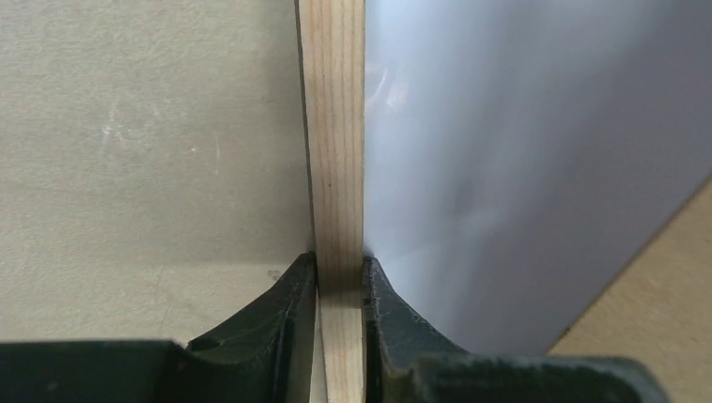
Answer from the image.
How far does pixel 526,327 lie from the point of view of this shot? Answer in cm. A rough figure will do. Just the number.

21

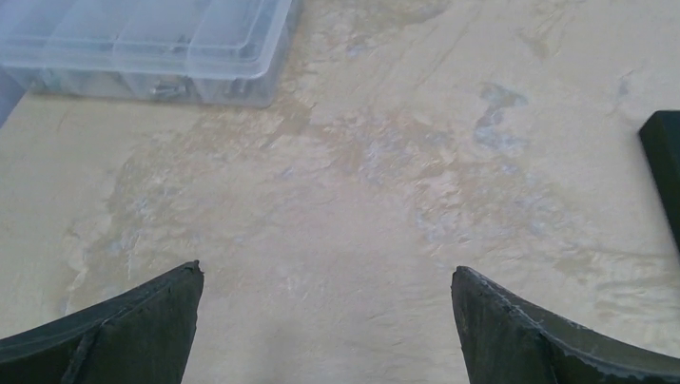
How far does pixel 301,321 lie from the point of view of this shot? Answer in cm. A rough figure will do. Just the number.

21

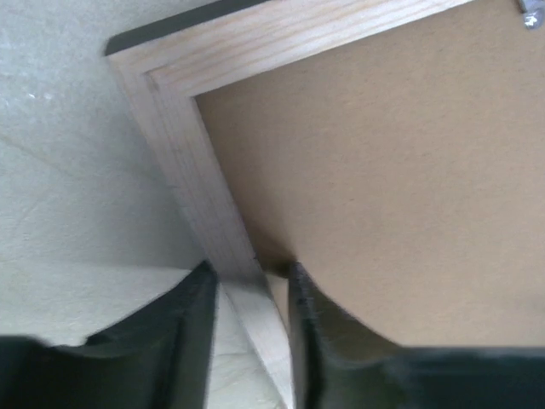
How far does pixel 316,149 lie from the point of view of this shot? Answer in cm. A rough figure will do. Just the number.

12

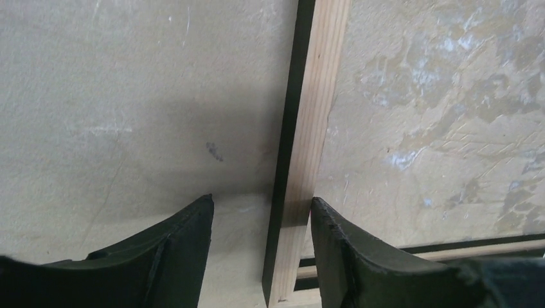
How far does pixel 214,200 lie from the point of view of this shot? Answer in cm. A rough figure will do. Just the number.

15

